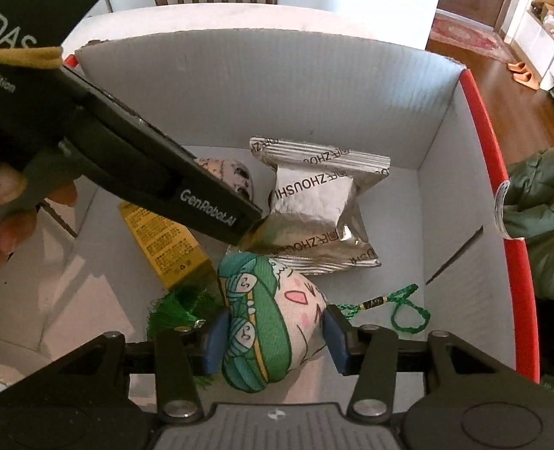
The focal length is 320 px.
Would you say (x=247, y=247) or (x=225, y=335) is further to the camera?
(x=247, y=247)

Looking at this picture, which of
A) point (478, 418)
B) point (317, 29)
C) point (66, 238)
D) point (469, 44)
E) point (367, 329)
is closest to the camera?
point (478, 418)

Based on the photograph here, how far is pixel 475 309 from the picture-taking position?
0.418 ft

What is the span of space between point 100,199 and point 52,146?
18.5cm

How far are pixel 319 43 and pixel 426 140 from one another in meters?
0.107

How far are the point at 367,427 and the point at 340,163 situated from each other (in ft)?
0.581

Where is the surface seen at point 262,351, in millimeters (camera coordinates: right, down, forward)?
(-6, 49, 118)

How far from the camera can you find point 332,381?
17.5 centimetres

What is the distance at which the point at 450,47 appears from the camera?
173.7 centimetres

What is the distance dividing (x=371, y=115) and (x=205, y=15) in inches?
13.94

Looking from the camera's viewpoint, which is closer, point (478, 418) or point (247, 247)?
point (478, 418)

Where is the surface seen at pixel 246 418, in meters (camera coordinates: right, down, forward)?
(-0.006, 0.036, 0.052)

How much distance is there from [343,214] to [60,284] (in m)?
0.215

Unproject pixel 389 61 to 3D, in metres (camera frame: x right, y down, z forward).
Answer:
(0.069, -0.102, 0.174)

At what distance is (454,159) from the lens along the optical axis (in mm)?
174

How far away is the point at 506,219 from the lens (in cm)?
45.6

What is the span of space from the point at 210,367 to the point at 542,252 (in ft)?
1.701

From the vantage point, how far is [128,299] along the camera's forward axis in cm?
20.4

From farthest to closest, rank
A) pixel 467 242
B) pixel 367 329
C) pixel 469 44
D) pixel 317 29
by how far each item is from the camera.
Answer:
pixel 469 44
pixel 317 29
pixel 467 242
pixel 367 329

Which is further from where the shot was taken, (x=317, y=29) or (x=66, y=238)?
(x=317, y=29)

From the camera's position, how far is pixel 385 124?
0.215 m

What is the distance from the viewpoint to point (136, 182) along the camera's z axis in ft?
0.309

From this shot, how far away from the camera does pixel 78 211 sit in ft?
0.747
